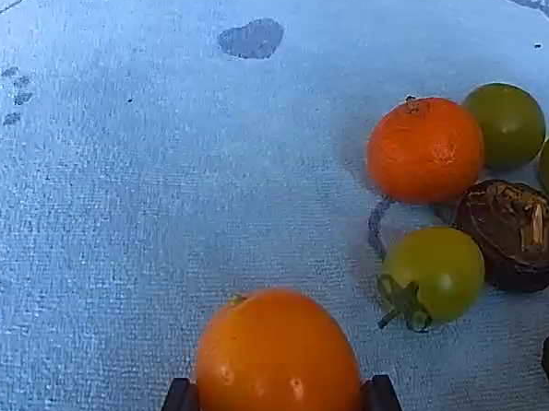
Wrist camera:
If a sheet were pulled sideways across the picture so it covered the yellow-green tomato seen at column 432, row 278 before the smooth orange fruit seen at column 278, row 379, which side would it come from, right or left? -> Right.
If the smooth orange fruit seen at column 278, row 379 tows the yellow-green tomato seen at column 432, row 278 behind it, which way is the pair heading in the image, right or left? -> Left.
